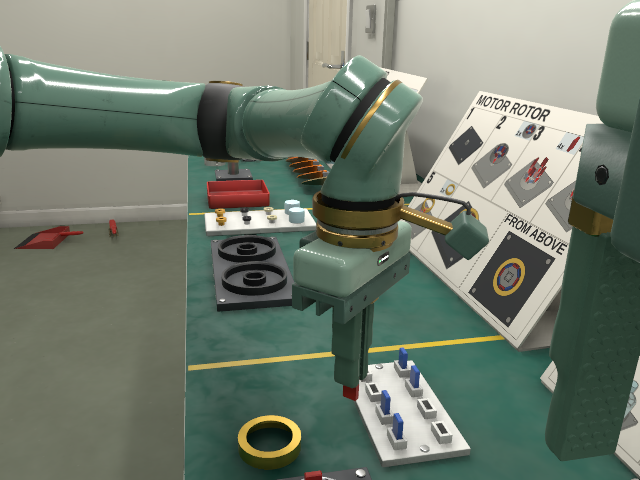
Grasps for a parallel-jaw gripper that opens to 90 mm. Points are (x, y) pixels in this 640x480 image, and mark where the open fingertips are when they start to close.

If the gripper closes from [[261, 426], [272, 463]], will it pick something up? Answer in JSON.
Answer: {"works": false, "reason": "too_narrow"}

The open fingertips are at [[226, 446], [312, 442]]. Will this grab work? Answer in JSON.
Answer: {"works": true}

